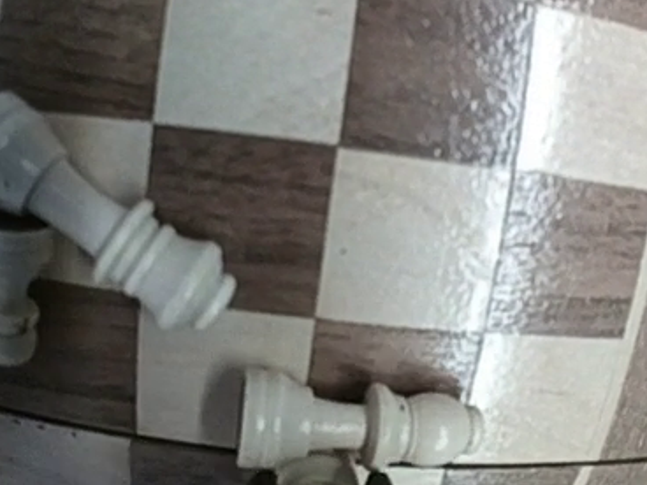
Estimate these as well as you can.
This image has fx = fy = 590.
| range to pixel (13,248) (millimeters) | 82 |
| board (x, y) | (264,44) |
